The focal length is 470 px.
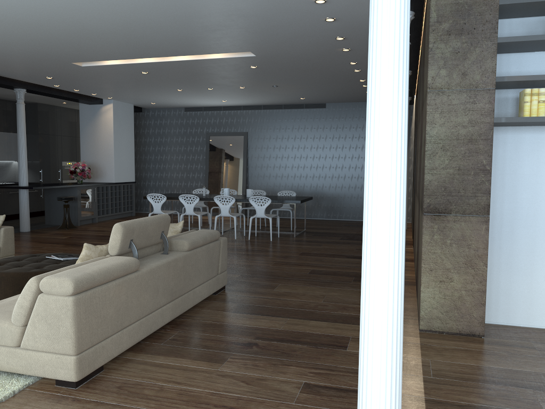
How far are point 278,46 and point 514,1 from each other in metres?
3.34

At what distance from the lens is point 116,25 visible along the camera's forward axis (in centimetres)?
548

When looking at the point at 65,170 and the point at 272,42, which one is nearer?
the point at 272,42

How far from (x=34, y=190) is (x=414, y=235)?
32.5 ft

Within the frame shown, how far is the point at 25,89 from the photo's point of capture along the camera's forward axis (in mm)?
9510

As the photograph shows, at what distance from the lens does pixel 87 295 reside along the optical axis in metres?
2.99

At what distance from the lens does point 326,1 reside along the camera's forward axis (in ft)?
15.1

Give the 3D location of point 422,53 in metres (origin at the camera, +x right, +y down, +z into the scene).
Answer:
(1.84, -1.85, 5.80)

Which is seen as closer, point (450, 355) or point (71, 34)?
point (450, 355)

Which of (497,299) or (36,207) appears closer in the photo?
(497,299)

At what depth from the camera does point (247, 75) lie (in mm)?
8485

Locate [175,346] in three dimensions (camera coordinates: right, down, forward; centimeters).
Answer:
(-75, 109, 364)

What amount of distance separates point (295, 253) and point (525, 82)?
4467 mm

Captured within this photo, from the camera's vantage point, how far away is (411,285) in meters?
5.54

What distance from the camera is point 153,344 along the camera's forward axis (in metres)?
3.67

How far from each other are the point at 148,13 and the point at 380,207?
13.5 feet

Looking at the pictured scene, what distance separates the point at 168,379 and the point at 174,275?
45.9 inches

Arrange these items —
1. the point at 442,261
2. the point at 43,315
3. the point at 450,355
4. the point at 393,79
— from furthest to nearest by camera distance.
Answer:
the point at 442,261, the point at 450,355, the point at 43,315, the point at 393,79

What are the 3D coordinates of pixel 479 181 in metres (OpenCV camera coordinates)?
(1.66, -0.18, 3.78)

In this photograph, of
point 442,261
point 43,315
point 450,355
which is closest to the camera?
point 43,315

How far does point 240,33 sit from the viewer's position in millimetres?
5774

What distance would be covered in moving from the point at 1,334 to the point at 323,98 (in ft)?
30.6

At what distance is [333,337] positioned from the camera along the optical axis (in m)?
3.84
